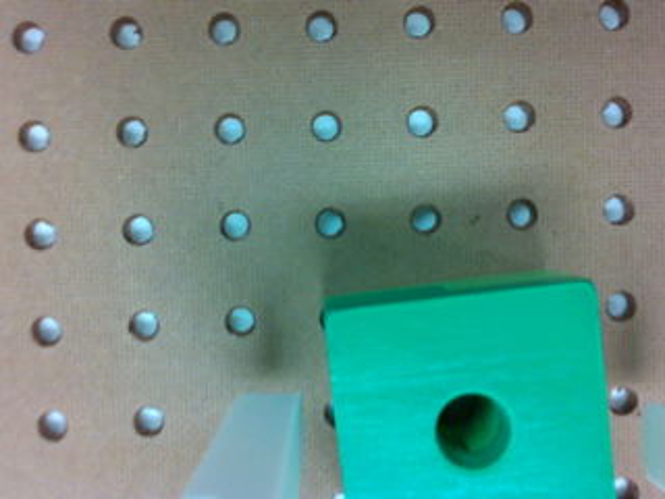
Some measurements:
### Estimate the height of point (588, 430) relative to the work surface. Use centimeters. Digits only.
3.1

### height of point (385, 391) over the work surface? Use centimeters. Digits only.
3.1

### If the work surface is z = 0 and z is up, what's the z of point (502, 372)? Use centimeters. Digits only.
3.1

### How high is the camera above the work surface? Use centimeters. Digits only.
16.8

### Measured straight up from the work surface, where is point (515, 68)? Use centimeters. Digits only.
0.0

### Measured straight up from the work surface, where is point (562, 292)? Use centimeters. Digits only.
3.1

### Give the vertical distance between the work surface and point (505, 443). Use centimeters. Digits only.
3.0

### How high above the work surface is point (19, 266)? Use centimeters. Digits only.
0.0

